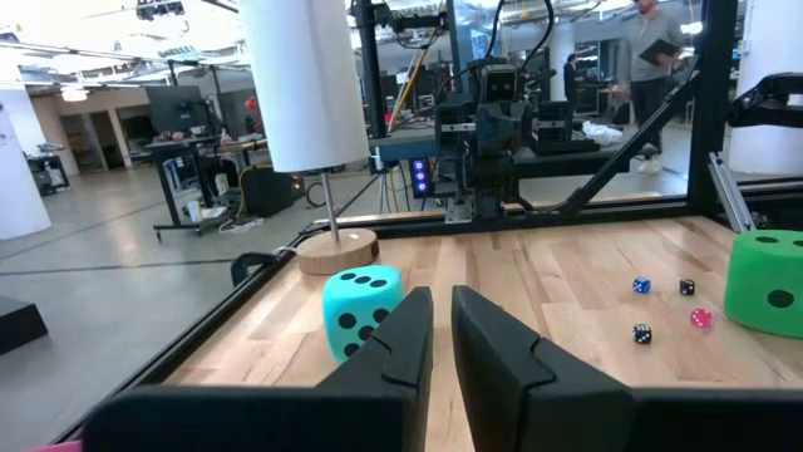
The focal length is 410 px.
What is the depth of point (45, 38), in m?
4.701
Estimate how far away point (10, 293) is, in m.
3.090
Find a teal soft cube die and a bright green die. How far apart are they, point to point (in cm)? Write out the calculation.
Teal soft cube die: pixel (364, 290), depth ~ 39.2 cm
Bright green die: pixel (765, 271), depth ~ 36.8 cm
Gap in the image plane ~ 37.0 cm
Depth gap = 39.2 - 36.8 = 2.4 cm
Distance = sqrt(gap in the image plane**2 + depth gap**2) = sqrt(37.0**2 + 2.4**2) = 37.1 cm
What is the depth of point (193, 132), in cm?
409.9
